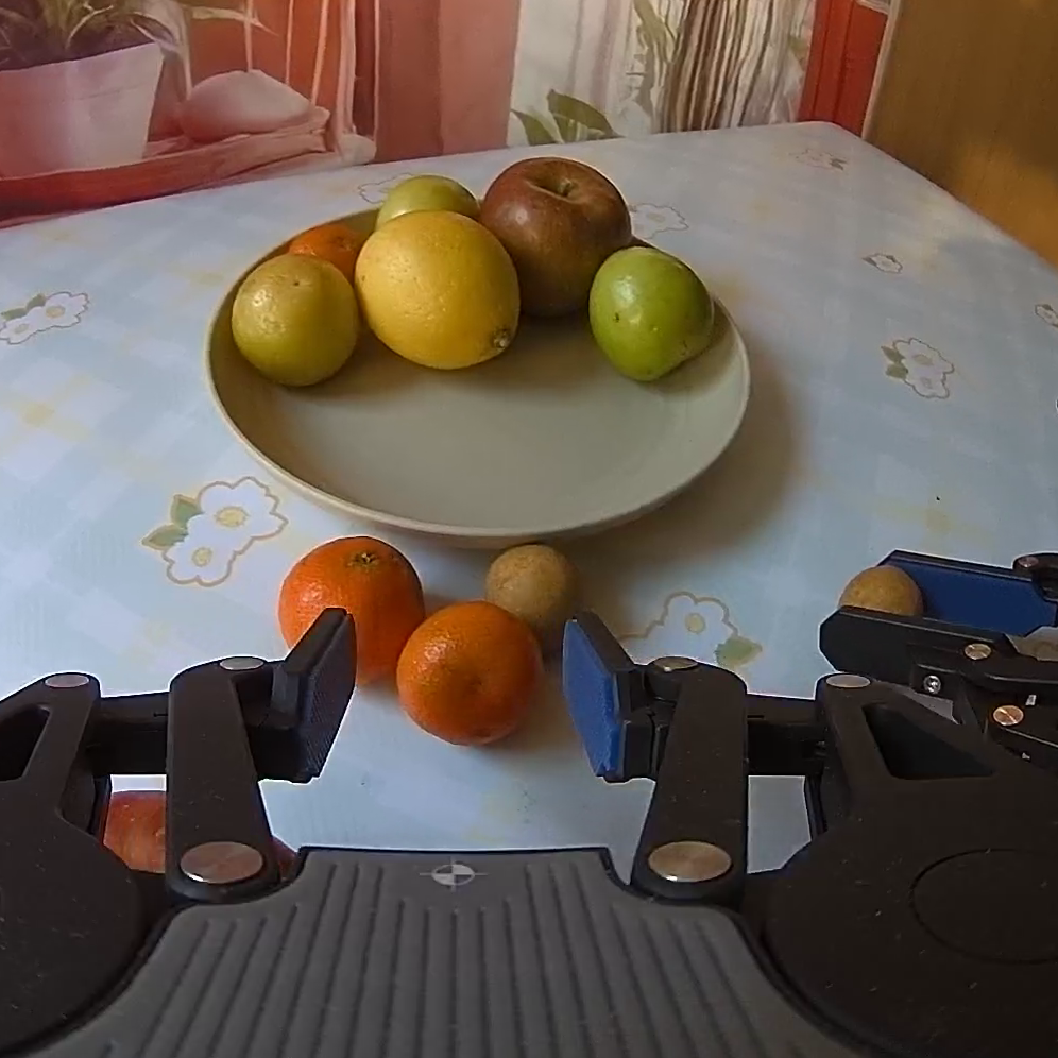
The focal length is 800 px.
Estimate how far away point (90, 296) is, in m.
0.340
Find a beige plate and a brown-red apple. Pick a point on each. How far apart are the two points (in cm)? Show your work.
Beige plate: pixel (472, 466), depth ≈ 26.4 cm
Brown-red apple: pixel (557, 232), depth ≈ 28.7 cm
Difference across the image ≈ 9.2 cm
Depth difference = 28.7 - 26.4 = 2.3 cm
Straight-line distance = √(difference across the image² + depth difference²) = √(9.2² + 2.3²) = 9.5 cm
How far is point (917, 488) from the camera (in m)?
0.266
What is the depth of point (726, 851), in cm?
6.1
